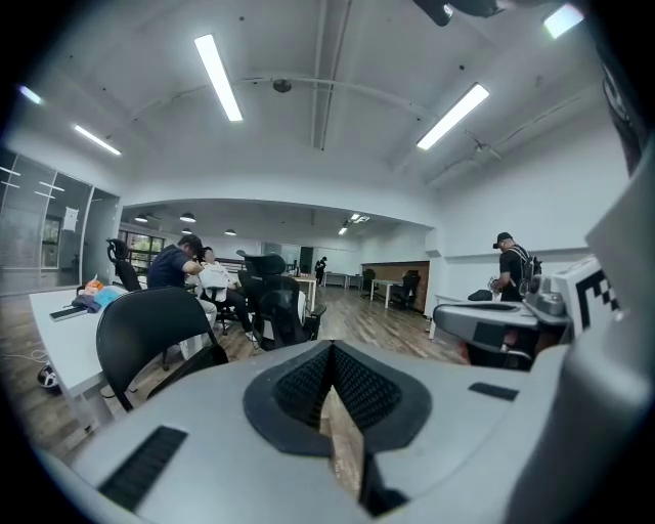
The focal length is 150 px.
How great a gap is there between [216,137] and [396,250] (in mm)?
5869

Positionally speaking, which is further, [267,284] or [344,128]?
[344,128]

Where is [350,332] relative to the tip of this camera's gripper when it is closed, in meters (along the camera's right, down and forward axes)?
(0.350, 1.098, 2.339)

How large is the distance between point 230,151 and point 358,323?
179.18 inches

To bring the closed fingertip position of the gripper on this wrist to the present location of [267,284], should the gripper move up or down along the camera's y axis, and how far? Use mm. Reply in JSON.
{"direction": "down", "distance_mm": 83}

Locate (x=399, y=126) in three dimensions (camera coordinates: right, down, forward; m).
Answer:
(1.223, -2.380, 2.023)

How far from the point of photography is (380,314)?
140.77 inches

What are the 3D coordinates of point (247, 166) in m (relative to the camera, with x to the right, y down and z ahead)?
(-1.702, -2.023, 2.694)

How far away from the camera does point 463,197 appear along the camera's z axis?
2515 millimetres

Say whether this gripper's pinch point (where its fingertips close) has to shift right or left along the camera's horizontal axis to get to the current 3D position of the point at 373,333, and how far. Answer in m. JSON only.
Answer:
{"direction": "right", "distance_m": 0.743}

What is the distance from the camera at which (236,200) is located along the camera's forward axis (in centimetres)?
272.8

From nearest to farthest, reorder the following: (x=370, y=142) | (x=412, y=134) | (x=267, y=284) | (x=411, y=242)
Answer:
1. (x=267, y=284)
2. (x=412, y=134)
3. (x=370, y=142)
4. (x=411, y=242)

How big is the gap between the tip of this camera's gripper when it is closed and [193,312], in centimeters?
66.4

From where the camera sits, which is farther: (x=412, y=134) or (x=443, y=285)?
(x=443, y=285)

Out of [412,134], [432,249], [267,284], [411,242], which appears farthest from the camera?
[411,242]

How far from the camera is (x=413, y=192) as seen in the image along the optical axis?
310.8 centimetres

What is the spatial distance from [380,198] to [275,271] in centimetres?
285.8

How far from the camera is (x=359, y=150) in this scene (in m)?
2.829

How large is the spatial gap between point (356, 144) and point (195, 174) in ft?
11.677

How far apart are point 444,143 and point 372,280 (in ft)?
14.598

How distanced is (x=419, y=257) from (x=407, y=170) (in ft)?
7.434

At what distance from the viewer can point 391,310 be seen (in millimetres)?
4021

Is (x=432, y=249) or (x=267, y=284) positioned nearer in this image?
(x=267, y=284)

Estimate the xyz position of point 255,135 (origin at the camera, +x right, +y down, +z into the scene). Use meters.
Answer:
(-1.530, -2.661, 2.497)

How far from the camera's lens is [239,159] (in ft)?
8.742

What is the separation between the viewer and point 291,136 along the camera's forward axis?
2.602 meters

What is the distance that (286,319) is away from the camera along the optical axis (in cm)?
110.7
